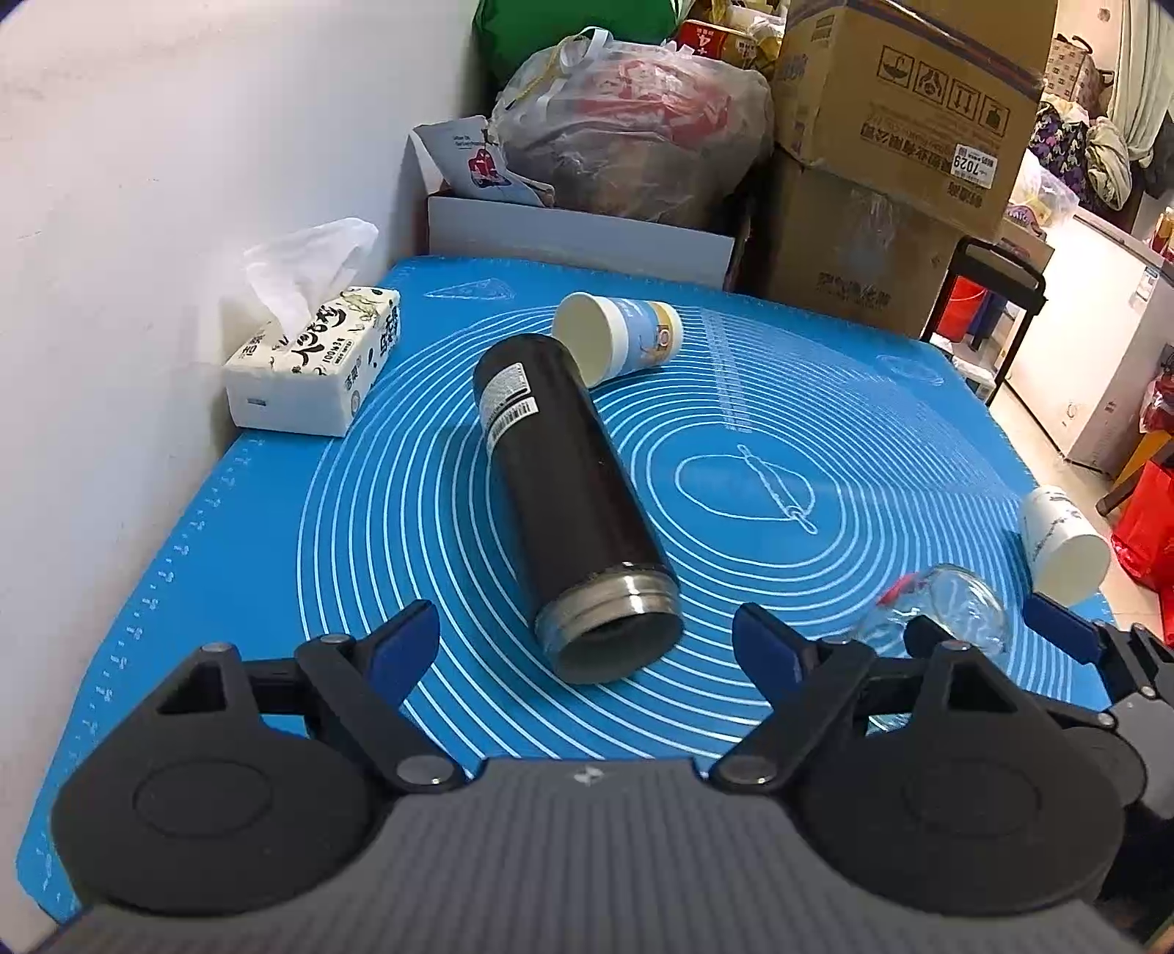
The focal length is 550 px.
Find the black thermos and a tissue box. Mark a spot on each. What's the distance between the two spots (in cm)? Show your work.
Black thermos: pixel (573, 500), depth: about 23.1 cm
Tissue box: pixel (316, 360), depth: about 30.4 cm
Offset across the image: about 18.1 cm
Depth offset = 30.4 - 23.1 = 7.3 cm
Distance = sqrt(offset across the image^2 + depth offset^2) = sqrt(18.1^2 + 7.3^2) = 19.5 cm
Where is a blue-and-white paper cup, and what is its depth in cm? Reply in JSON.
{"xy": [617, 338], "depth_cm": 37.1}
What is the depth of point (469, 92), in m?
0.656
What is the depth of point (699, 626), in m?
0.264
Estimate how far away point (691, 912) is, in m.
0.038
